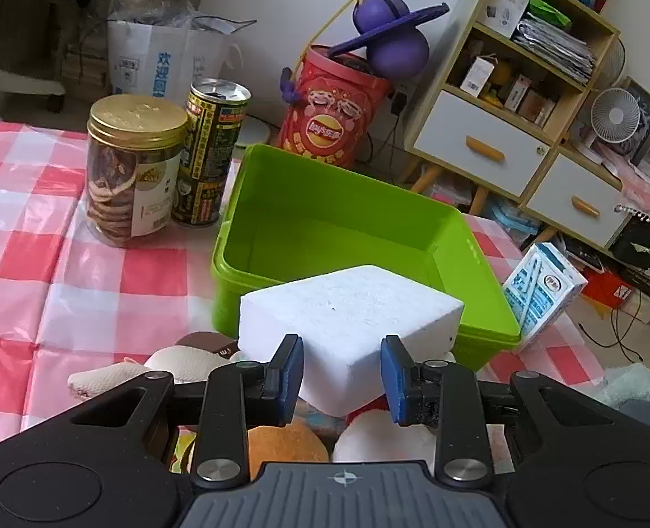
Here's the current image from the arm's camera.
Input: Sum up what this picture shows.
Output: A robot gripper is at a white block in front of a green bin on a checked tablecloth, with a jar, a can, a carton and soft toys around it.
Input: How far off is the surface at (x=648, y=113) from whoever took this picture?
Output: 111.2 cm.
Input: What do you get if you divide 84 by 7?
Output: It's 12.
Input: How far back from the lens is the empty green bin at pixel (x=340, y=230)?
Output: 46.2 cm.
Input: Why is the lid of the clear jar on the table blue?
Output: The jar's lid isn't blue; it's gold.
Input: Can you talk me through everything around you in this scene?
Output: My gripper is at a white block in front of an open green bin, on a table with a red-and-white checked cloth. A gold-lidded jar and a dark patterned can stand to the left, a blue-and-white carton is to the right, and some soft toys lie near my gripper. Behind the table are a red bucket with purple round objects on it and a wooden cabinet with white drawers, with a small white fan off to the right.
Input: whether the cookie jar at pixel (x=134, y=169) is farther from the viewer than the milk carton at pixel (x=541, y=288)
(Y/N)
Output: N.
